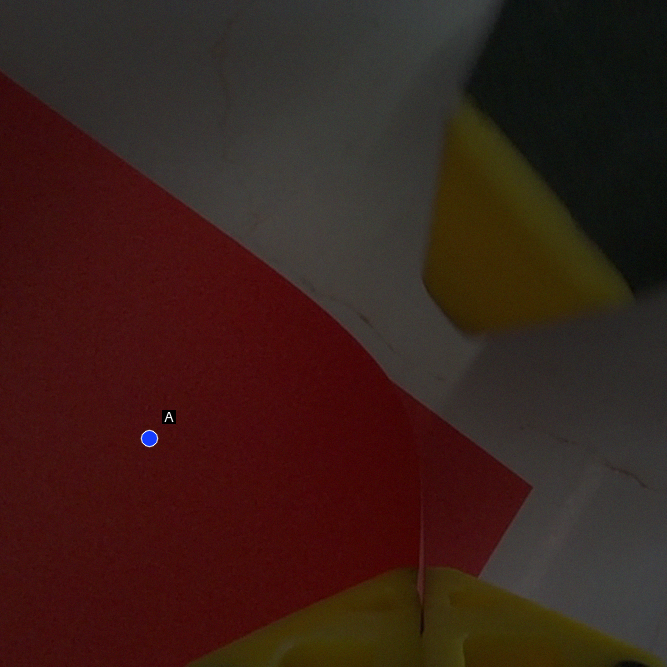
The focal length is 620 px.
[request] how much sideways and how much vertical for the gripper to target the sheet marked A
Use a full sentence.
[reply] Lining up the fingers on the sheet marked A means moving them 0.060 m to the left and 0.002 m up.
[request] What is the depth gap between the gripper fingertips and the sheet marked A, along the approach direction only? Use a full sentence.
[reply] In the pointing direction, the distance still to close between the jaws and the sheet marked A is 0.044 m.
